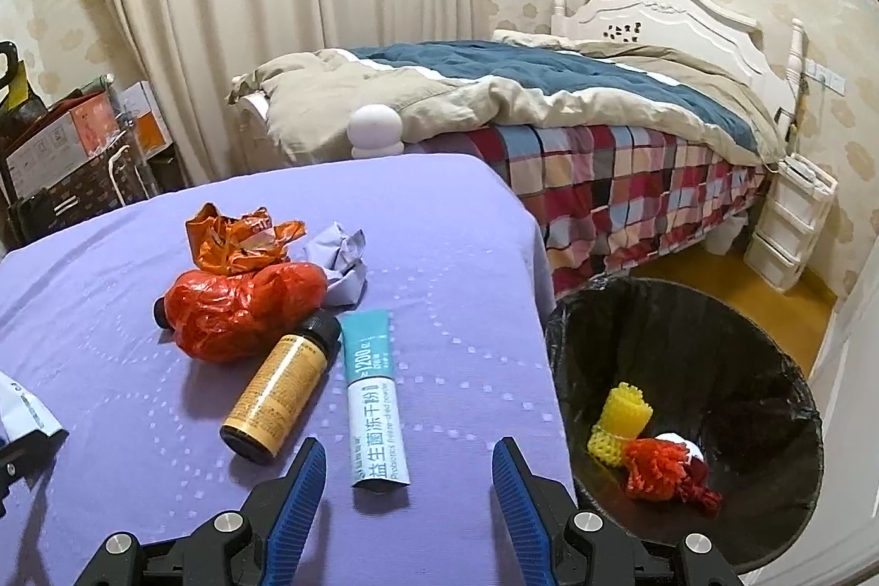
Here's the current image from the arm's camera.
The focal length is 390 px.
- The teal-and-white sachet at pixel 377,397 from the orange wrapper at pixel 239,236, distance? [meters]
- 0.127 m
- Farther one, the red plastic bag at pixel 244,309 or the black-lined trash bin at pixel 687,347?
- The black-lined trash bin
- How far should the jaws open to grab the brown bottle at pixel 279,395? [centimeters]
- 2.4 cm
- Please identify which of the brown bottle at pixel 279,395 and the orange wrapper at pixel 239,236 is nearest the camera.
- The brown bottle
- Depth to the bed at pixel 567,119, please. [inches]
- 19.6 in
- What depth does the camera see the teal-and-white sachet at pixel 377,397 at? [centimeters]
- 14.5 cm
